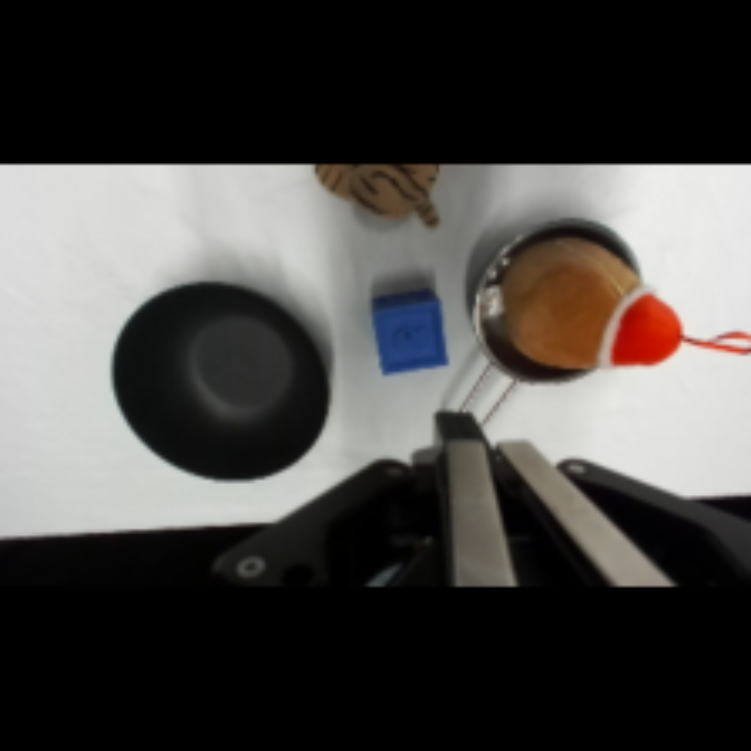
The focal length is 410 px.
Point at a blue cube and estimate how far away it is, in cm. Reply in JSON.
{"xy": [410, 330], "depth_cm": 33.2}
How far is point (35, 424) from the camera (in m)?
0.410
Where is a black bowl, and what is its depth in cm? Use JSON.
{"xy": [219, 380], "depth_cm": 39.4}
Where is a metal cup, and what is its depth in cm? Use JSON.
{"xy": [494, 323], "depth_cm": 36.0}
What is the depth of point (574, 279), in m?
0.292
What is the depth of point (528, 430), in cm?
42.4
